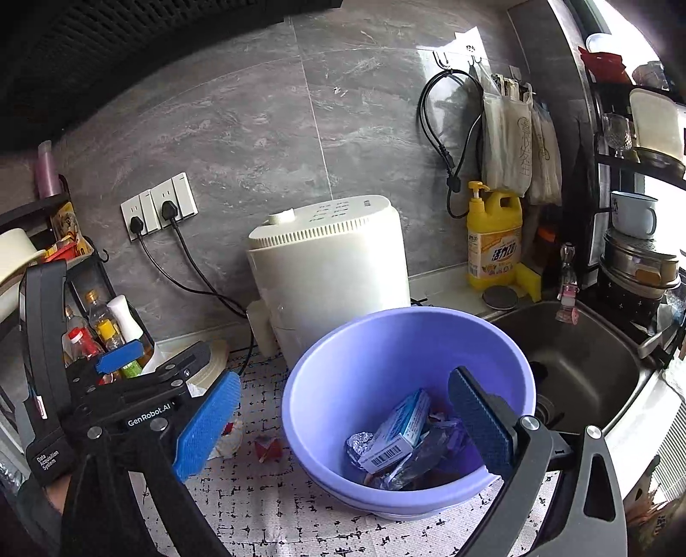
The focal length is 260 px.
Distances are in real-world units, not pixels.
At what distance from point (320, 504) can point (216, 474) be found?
0.523 feet

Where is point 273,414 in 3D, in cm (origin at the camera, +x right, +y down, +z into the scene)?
(-10.8, 18.8, 37.2)

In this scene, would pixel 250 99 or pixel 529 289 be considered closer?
pixel 250 99

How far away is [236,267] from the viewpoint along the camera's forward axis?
0.50 metres

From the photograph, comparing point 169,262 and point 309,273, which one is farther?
point 169,262

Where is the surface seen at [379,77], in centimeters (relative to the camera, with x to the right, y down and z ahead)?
(7.1, -41.7, 37.6)

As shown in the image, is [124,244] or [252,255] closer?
[252,255]

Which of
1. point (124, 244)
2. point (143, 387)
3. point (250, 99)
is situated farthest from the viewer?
point (124, 244)

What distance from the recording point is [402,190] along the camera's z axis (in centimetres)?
48.6

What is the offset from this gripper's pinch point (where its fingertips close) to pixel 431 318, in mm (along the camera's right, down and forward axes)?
(88, -12, 124)

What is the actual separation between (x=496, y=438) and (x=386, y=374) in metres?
0.23

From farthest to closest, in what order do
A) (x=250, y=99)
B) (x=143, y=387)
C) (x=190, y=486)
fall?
(x=250, y=99) > (x=190, y=486) > (x=143, y=387)

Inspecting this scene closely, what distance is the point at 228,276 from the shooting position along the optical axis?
0.50m

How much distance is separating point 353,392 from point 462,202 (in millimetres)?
447

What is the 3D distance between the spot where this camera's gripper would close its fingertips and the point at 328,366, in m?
0.12

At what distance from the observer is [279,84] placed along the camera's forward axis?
0.36 meters

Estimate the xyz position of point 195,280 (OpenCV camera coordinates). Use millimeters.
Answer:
(-308, -27, 492)

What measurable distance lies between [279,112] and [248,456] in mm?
567

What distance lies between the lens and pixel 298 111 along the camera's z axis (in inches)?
15.36

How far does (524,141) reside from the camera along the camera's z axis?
0.38m

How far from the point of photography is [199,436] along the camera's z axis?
70 millimetres

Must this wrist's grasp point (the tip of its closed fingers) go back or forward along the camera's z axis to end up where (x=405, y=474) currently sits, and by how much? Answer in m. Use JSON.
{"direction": "forward", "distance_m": 0.058}

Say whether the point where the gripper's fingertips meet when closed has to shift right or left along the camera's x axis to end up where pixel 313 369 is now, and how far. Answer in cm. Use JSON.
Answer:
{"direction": "left", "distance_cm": 2.7}

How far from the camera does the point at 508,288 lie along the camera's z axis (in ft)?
1.65

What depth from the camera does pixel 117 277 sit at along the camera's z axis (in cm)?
44.7

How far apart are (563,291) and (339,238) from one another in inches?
16.21

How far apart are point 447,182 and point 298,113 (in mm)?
318
